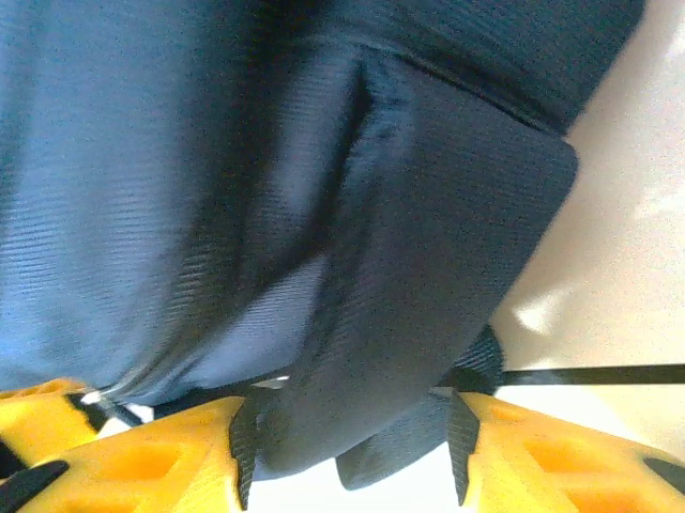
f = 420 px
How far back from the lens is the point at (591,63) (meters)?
Approximately 0.069 m.

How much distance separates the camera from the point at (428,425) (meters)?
Approximately 0.114 m.

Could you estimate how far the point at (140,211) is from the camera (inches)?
Approximately 2.6 in.

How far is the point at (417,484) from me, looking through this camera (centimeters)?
Approximately 13.6 cm.

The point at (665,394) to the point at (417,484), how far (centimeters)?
Approximately 8.1 cm.

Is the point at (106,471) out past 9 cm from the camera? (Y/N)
N.

